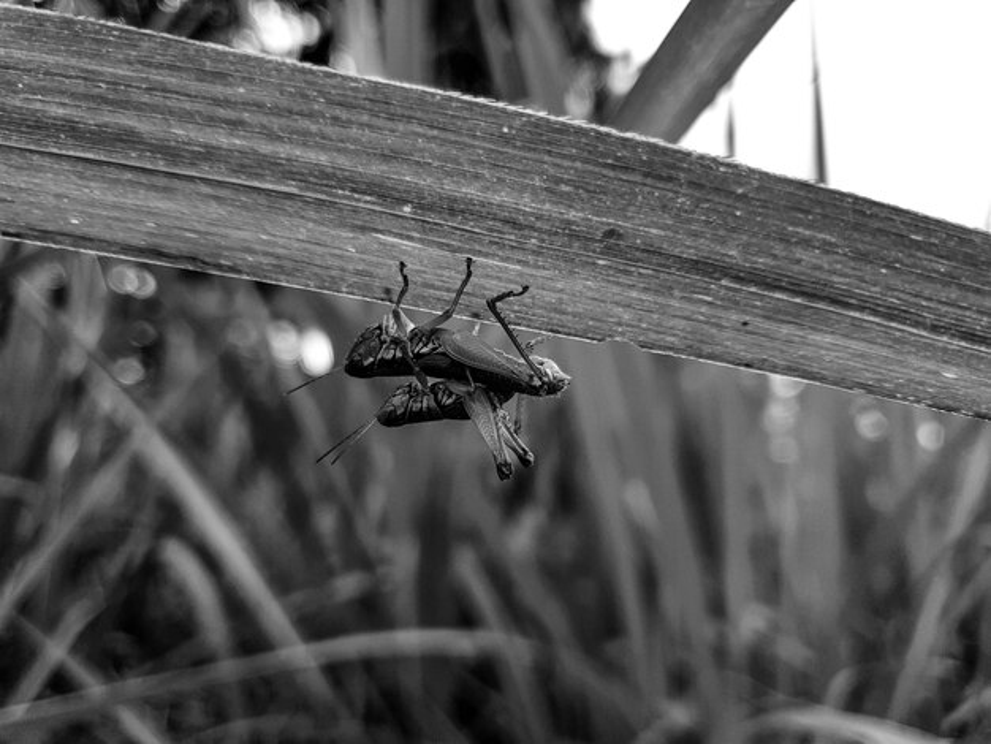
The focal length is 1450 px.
- Which is closer: the spot at pixel (391, 111), the mating grasshopper pair? Answer in JSON.
- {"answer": "spot at pixel (391, 111)"}
- is the camera less than 21 centimeters away from the spot at pixel (564, 182)
Answer in JSON.
- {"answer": true}
- How far would I have to move to get from the mating grasshopper pair located at (456, 375) to the spot at pixel (564, 182) in a straight line? I need it in centimetres. Answer in JSON.
- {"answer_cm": 6.0}
- If you measured straight from the spot at pixel (68, 220) to the spot at pixel (391, 111) with a ruler, what would you get? I need it in centimetres. Answer in JSON.
- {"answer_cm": 3.5}
- distance from camera to the spot at pixel (672, 244)? I need it in centimetres. Answer in JSON.
- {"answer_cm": 15.5}
- So how far away from us is the spot at pixel (68, 220) in this picture? I need it in centimetres. Answer in JSON.
- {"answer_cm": 14.8}
